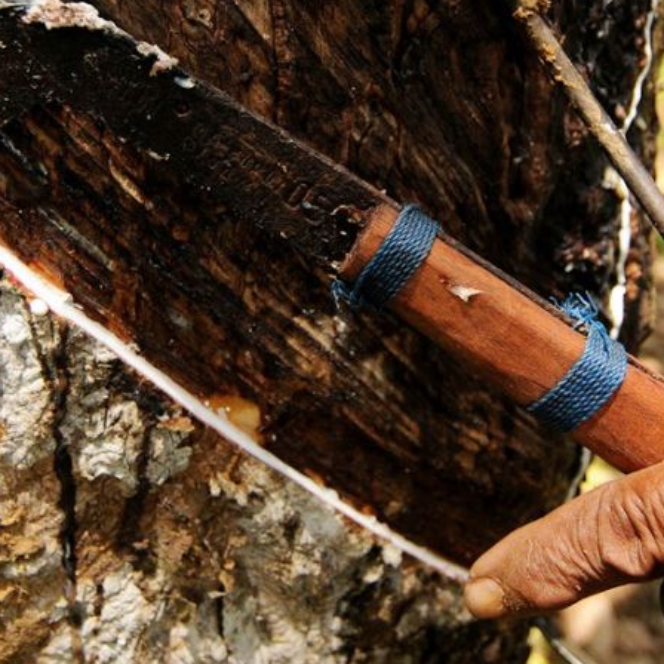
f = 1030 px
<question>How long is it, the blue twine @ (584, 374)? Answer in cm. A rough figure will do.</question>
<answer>Roughly 3 cm.</answer>
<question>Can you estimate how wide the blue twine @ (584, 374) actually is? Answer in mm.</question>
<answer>It measures about 14 mm.</answer>
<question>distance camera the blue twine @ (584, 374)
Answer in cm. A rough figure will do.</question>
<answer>Depth: 26 cm.</answer>
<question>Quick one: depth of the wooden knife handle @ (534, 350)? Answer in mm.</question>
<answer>The camera is 256 mm from the wooden knife handle @ (534, 350).</answer>
